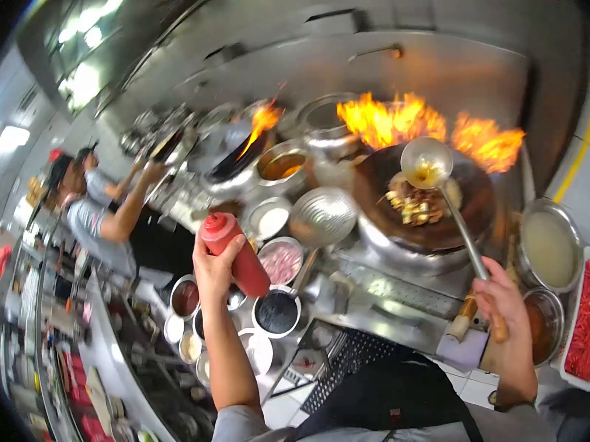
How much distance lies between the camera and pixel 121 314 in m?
1.450

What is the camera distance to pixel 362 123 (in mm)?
748

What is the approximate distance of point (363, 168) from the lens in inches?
28.98

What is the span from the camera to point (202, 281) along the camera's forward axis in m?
0.357

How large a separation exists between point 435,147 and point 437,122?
251 mm

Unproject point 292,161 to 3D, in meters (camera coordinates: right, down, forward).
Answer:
(-0.014, -0.259, 0.970)

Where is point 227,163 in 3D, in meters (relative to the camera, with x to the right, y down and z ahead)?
(-0.375, -0.319, 1.199)

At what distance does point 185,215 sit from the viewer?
1.132 m

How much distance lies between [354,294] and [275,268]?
27.2cm

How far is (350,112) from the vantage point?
2.541 feet

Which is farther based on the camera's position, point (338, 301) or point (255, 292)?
point (338, 301)

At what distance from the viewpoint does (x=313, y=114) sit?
1.082 m

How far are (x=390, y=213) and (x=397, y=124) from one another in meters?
0.340

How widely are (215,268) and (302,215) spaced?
0.539 metres

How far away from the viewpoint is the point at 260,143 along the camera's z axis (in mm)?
1158

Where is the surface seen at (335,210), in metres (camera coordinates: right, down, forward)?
(0.149, -0.039, 0.838)

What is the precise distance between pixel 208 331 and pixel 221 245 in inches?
6.07

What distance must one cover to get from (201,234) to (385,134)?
685 mm

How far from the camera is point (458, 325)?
0.412 m
